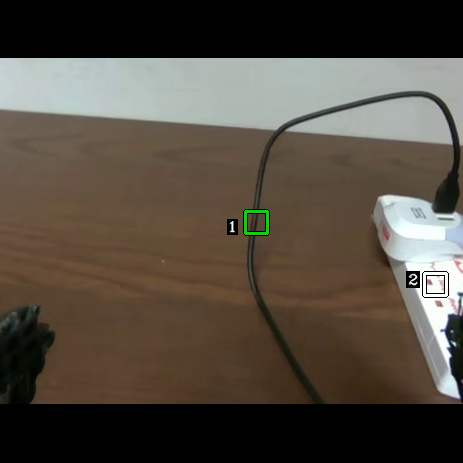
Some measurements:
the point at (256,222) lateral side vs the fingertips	Right
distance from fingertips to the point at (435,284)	27.1 centimeters
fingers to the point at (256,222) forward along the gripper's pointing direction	28.9 centimeters
